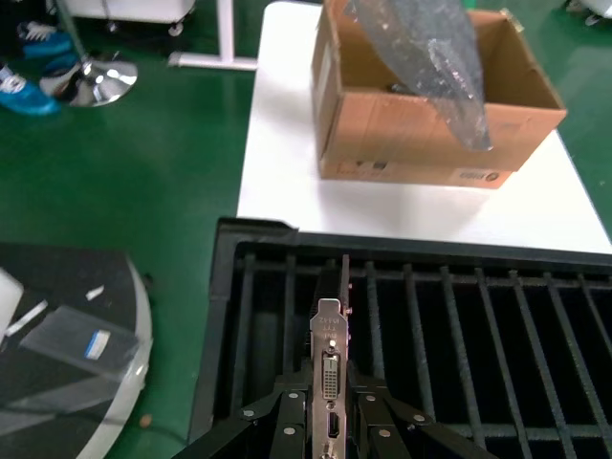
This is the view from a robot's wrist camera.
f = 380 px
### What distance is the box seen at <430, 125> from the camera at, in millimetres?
499 mm

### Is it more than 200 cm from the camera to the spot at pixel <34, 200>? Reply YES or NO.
NO

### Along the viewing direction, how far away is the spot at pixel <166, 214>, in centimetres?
133.0 cm

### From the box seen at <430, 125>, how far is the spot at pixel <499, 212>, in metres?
0.210 m

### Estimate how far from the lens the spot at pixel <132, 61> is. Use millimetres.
1723 mm

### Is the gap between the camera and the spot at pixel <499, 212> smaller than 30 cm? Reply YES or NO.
NO

